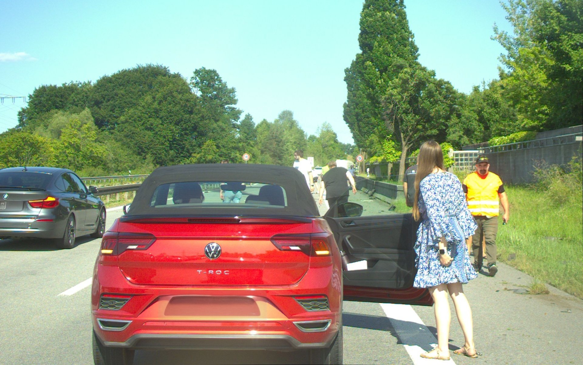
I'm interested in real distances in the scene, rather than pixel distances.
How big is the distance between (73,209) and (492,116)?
120ft

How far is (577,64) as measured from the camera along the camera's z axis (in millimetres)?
29687

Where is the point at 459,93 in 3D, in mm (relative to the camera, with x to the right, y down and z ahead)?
(8644, -4283, 52810)

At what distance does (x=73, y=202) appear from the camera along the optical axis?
18452 millimetres

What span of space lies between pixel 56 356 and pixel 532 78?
33963mm

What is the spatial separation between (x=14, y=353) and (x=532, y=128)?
114 ft

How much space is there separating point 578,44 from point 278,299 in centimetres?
2494

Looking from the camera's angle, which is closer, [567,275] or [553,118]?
[567,275]

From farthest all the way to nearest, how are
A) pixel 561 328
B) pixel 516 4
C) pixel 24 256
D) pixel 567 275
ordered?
pixel 516 4
pixel 24 256
pixel 567 275
pixel 561 328

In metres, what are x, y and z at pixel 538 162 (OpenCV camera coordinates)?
(8.76, -0.58, 36.61)

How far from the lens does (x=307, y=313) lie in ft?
22.5

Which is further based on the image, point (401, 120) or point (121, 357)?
point (401, 120)

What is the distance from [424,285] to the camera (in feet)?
26.6

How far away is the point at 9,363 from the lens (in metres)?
8.08

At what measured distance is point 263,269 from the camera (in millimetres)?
6859

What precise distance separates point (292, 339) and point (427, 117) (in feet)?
156

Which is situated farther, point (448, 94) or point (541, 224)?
point (448, 94)

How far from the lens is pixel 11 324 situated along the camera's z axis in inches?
392

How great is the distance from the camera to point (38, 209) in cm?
1783

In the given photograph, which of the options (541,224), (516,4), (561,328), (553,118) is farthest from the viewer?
(516,4)

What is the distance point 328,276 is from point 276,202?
605 mm

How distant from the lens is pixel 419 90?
5404cm

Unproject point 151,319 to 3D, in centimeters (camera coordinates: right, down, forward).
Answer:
(-91, 91, 682)
